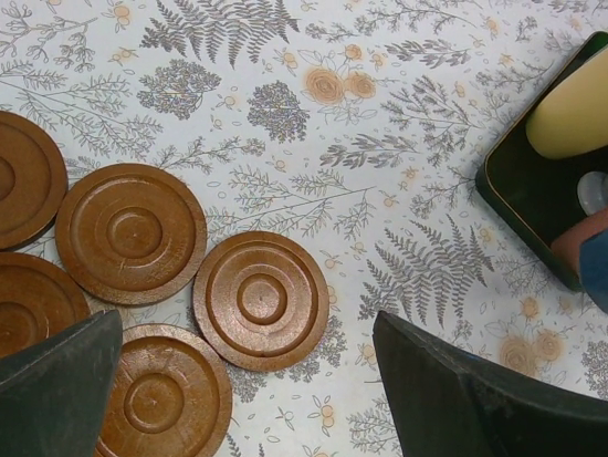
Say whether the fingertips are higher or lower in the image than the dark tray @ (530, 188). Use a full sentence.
The fingertips are lower in the image.
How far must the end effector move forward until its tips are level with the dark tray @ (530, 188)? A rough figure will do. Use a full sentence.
Only counting the approach direction, the dark tray @ (530, 188) is forward of the fingertip plane by 0.27 meters.
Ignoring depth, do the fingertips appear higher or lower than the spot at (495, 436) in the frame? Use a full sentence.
In the frame, the fingertips appear higher than the spot at (495, 436).
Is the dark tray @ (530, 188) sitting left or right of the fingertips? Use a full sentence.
To center on the dark tray @ (530, 188), the arm must translate right.
